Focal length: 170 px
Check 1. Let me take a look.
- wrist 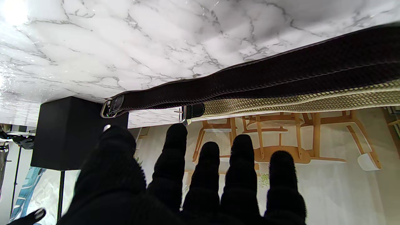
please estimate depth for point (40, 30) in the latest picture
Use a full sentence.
The z-distance from the camera to point (40, 30) in the latest picture is 15 cm.

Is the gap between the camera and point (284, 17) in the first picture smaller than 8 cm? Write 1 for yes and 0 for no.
0

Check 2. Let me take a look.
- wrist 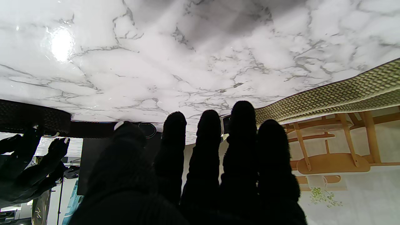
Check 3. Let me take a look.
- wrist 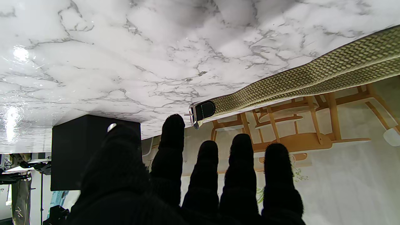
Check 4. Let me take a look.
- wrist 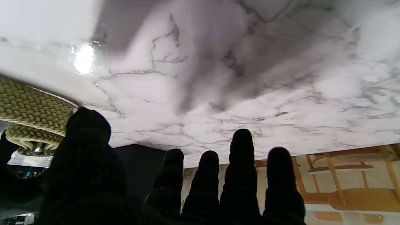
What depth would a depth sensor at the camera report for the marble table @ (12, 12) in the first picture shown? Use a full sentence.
The depth at the marble table @ (12, 12) in the first picture shown is 13 cm.

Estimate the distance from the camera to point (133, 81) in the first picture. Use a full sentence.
The range from the camera to point (133, 81) in the first picture is 26 cm.

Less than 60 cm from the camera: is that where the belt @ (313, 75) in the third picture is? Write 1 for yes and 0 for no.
1

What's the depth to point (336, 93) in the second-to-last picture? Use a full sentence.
The depth at point (336, 93) in the second-to-last picture is 54 cm.

